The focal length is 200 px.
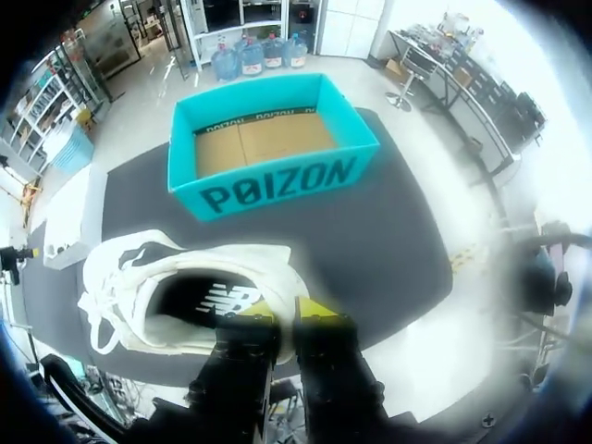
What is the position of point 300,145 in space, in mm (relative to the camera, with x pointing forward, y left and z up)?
(501, -27, 214)

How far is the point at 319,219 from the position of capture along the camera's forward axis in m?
0.45

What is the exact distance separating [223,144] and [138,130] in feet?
6.52

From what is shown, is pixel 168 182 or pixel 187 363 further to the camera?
pixel 187 363

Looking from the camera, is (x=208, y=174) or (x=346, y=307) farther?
(x=208, y=174)

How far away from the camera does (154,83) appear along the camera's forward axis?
180.9cm

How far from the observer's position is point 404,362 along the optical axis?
97.4cm

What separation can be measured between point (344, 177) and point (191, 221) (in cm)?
37.9

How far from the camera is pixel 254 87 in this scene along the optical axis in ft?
1.34

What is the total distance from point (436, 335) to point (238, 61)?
10.536 feet

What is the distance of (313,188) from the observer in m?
0.44

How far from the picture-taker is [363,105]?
1.71 meters

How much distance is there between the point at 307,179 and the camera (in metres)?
0.40

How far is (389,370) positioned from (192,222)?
1493mm

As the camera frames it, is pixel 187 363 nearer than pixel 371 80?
Yes

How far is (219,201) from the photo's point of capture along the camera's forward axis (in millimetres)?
372

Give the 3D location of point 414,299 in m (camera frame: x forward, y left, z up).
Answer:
(0.397, -0.318, -0.190)
